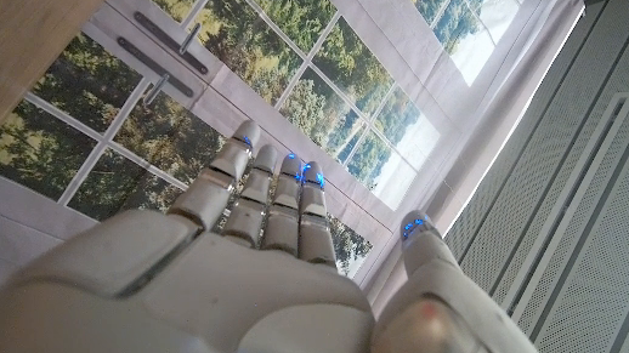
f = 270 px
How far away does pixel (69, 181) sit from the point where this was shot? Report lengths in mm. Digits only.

446

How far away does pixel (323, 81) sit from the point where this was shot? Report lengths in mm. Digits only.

592

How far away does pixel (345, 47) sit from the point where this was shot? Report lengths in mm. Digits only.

598

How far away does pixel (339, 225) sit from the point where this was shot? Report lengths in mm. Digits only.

663

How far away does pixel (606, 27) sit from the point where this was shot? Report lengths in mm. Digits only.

1575

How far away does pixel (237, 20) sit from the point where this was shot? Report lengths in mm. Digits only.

511

